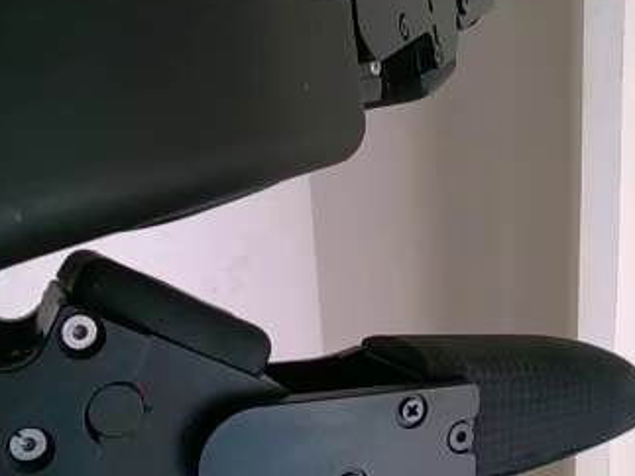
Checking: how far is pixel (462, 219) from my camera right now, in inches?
around 20.4 in

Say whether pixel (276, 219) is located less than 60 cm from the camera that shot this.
yes

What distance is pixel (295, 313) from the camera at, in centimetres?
around 48.8 cm

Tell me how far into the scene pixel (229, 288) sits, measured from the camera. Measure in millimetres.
around 387 mm

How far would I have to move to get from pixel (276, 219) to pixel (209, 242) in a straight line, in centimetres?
around 9.3 cm

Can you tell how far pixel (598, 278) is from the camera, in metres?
around 0.493 m

